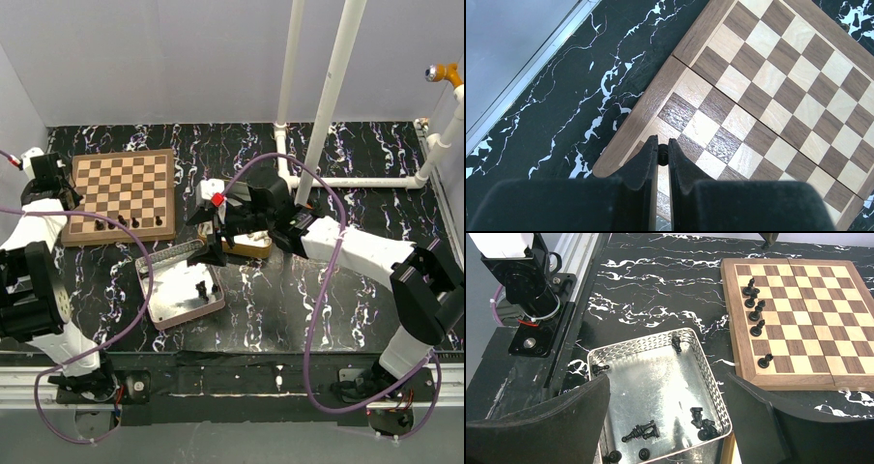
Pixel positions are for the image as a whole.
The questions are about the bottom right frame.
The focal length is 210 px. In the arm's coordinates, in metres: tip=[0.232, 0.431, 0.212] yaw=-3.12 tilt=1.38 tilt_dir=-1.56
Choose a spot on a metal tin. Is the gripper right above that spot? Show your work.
Metal tin: pixel (658, 372)
Spot straight below the gripper: (662, 424)
Error right in the picture ≈ -0.007 m
Error up in the picture ≈ 0.083 m
Picture right, in the arm's axes = (cos(yaw), sin(yaw)) = (cos(-3.12), sin(-3.12)) = (-1.000, -0.022)
Picture up, in the arm's axes = (-sin(yaw), cos(yaw)) = (0.022, -1.000)
Move = error right * picture right + error up * picture up = -0.007 * (-1.000, -0.022) + 0.083 * (0.022, -1.000) = (0.009, -0.083) m
New position = tip + move = (0.232, 0.431) + (0.009, -0.083) = (0.241, 0.348) m
Distance to move = sqrt(0.009^2 + (-0.083)^2) = 0.083 m
Lined up (within 0.02 m)? 0.083 >= 0.02, so no
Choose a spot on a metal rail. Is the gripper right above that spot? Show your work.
Metal rail: pixel (579, 262)
Spot straight below the gripper: (662, 424)
Error right in the picture ≈ -0.194 m
Error up in the picture ≈ 0.357 m
Picture right, in the arm's axes = (cos(yaw), sin(yaw)) = (cos(-3.12), sin(-3.12)) = (-1.000, -0.022)
Picture up, in the arm's axes = (-sin(yaw), cos(yaw)) = (0.022, -1.000)
Move = error right * picture right + error up * picture up = -0.194 * (-1.000, -0.022) + 0.357 * (0.022, -1.000) = (0.202, -0.353) m
New position = tip + move = (0.232, 0.431) + (0.202, -0.353) = (0.434, 0.078) m
Distance to move = sqrt(0.202^2 + (-0.353)^2) = 0.407 m
Lined up (within 0.02 m)? 0.407 >= 0.02, so no
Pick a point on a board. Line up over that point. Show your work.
Board: pixel (812, 304)
Spot straight below the gripper: (662, 424)
Error right in the picture ≈ 0.285 m
Error up in the picture ≈ 0.210 m
Picture right, in the arm's axes = (cos(yaw), sin(yaw)) = (cos(-3.12), sin(-3.12)) = (-1.000, -0.022)
Picture up, in the arm's axes = (-sin(yaw), cos(yaw)) = (0.022, -1.000)
Move = error right * picture right + error up * picture up = 0.285 * (-1.000, -0.022) + 0.210 * (0.022, -1.000) = (-0.280, -0.216) m
New position = tip + move = (0.232, 0.431) + (-0.280, -0.216) = (-0.048, 0.215) m
Distance to move = sqrt((-0.280)^2 + (-0.216)^2) = 0.354 m
Lined up before the move (within 0.02 m)? 0.354 >= 0.02, so no
